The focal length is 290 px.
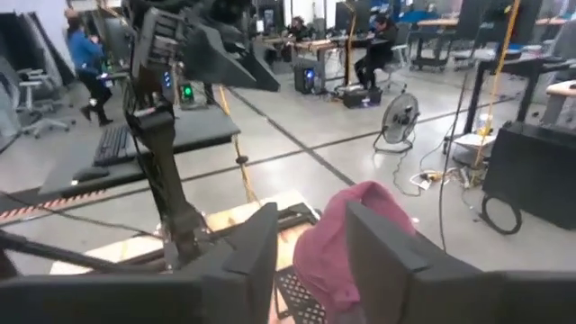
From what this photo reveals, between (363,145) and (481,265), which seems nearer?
(481,265)

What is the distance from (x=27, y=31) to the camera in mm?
4684

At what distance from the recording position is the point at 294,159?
314.9 centimetres

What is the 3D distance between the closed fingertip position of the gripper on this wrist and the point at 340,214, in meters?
0.328

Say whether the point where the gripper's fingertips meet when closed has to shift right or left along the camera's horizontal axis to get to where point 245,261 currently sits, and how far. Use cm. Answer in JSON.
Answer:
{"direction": "left", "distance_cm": 1.9}

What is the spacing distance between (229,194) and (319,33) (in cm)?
406.6

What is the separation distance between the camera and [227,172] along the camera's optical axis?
3.001 metres

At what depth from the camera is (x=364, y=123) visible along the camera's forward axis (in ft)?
12.863

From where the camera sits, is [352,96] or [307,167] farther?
[352,96]

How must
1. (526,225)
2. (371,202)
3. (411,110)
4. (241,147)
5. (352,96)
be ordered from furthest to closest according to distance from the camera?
(352,96), (241,147), (411,110), (526,225), (371,202)

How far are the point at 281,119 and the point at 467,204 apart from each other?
2.692 meters

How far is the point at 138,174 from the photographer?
1.155 metres

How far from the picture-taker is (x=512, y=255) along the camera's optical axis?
1794mm

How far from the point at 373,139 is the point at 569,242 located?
1.961 meters

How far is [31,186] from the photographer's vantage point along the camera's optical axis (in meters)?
2.938

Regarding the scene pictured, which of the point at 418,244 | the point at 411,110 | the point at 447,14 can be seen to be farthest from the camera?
the point at 447,14

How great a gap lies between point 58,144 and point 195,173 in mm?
2364

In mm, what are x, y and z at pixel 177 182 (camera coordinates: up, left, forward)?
(-44, 256, 692)

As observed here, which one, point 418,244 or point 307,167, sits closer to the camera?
point 418,244

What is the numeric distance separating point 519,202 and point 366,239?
2.688 metres

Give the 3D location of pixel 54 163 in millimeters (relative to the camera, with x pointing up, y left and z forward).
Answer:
(6, 2733, 3411)

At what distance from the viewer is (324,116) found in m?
4.277

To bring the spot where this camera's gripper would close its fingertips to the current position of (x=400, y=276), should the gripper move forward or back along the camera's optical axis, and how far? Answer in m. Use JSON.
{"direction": "back", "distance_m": 0.043}

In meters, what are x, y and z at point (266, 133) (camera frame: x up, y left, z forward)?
(0.400, 0.247, 3.869)

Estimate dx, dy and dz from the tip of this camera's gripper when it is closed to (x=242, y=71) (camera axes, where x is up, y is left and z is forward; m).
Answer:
(0.113, 0.055, 0.189)

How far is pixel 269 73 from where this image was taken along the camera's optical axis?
338mm

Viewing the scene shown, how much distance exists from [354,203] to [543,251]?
94.18 inches
